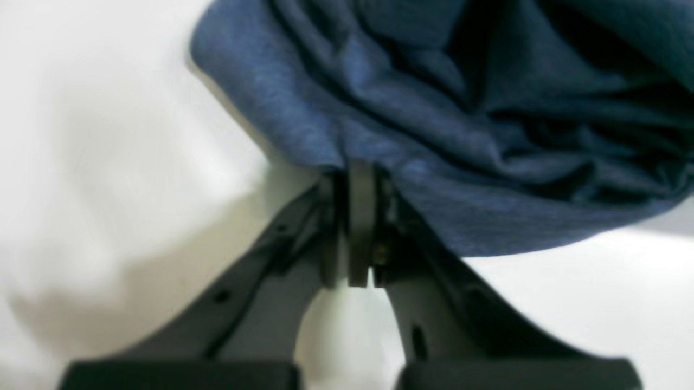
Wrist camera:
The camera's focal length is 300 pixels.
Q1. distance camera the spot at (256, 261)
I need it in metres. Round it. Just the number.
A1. 0.07

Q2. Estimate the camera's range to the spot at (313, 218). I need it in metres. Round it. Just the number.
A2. 0.09

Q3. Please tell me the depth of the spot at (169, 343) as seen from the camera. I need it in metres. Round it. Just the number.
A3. 0.05

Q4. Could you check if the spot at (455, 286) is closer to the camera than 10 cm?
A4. Yes

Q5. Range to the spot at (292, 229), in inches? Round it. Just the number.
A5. 3

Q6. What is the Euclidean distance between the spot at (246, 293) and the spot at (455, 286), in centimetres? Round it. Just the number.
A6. 4

